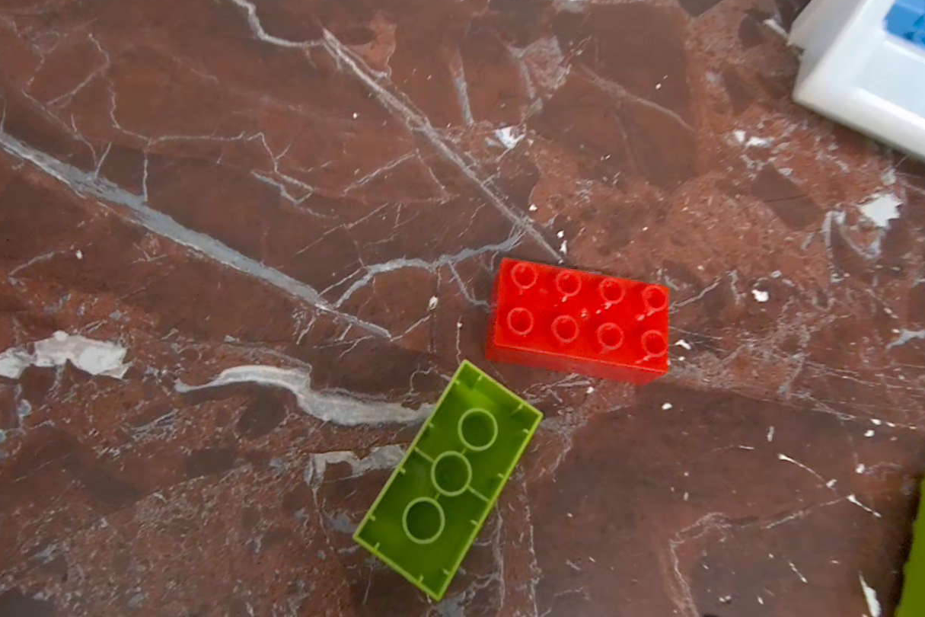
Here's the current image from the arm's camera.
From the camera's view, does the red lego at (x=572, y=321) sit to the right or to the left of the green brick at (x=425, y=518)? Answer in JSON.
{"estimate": "right"}

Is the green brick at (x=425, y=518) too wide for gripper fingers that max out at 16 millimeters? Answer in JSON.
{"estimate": true}

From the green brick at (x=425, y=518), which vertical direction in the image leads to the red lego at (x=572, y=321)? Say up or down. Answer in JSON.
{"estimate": "up"}

